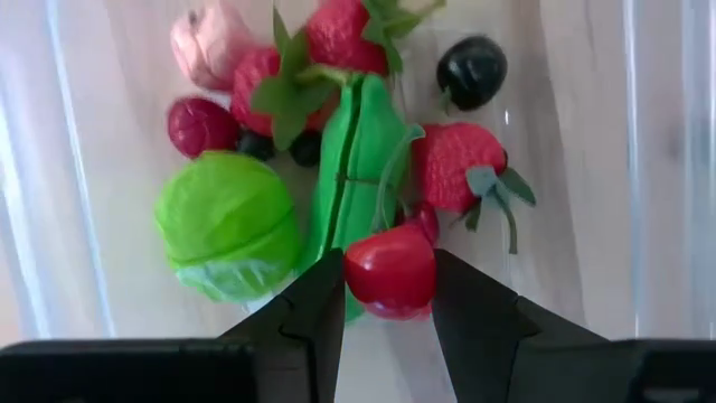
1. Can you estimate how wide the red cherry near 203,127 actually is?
Around 2.5cm.
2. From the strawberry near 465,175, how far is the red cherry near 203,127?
Around 9.4cm.
